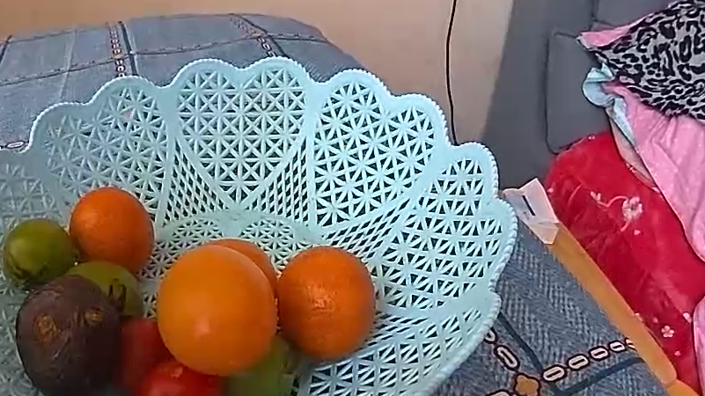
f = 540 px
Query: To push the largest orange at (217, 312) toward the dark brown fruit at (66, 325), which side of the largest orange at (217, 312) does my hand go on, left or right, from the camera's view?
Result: Right.
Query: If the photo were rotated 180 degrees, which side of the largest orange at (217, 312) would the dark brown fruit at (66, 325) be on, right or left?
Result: Right.
